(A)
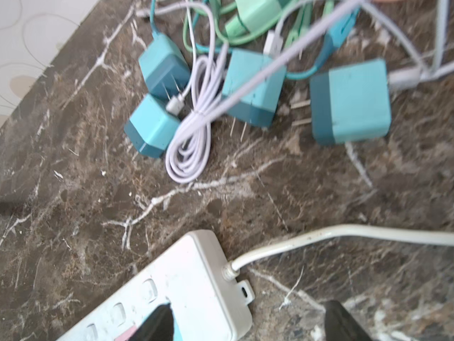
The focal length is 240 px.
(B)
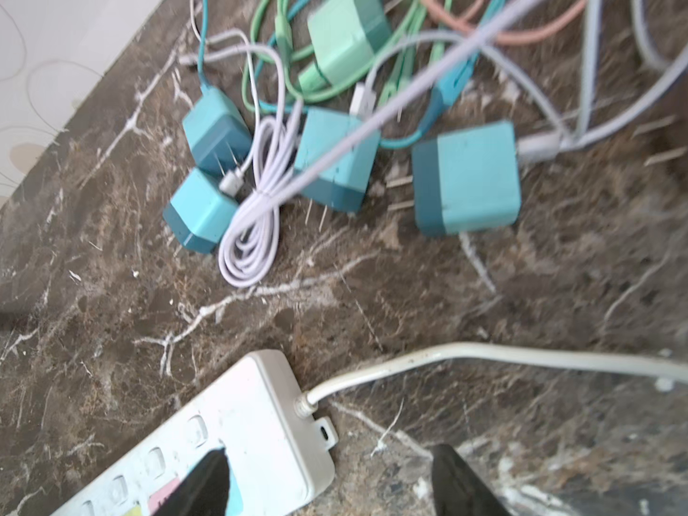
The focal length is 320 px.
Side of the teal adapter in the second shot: right.
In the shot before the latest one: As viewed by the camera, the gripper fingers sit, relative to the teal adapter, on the left.
